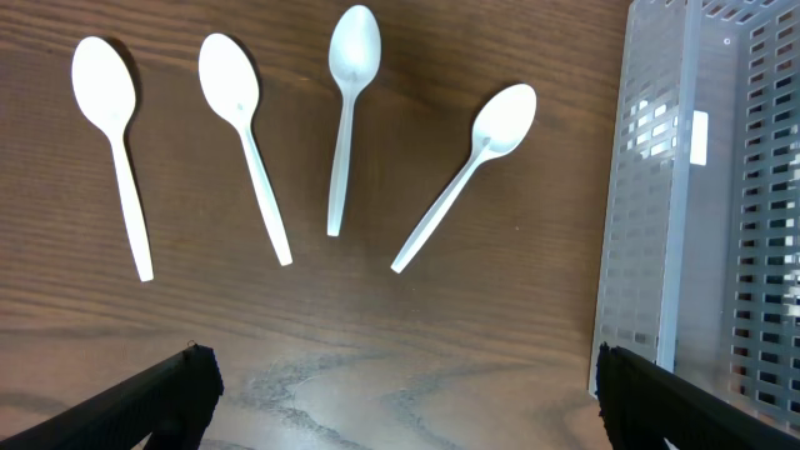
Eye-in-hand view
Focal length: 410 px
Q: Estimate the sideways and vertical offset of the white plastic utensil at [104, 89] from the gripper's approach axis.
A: Left: 207 millimeters / up: 35 millimeters
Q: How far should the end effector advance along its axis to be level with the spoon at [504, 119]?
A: 238 millimeters
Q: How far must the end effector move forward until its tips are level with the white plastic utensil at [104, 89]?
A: 221 millimeters
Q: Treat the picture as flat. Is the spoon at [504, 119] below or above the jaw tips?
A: Above
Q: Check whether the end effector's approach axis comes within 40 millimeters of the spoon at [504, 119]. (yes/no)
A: No
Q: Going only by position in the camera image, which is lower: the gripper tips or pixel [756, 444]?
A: Pixel [756, 444]
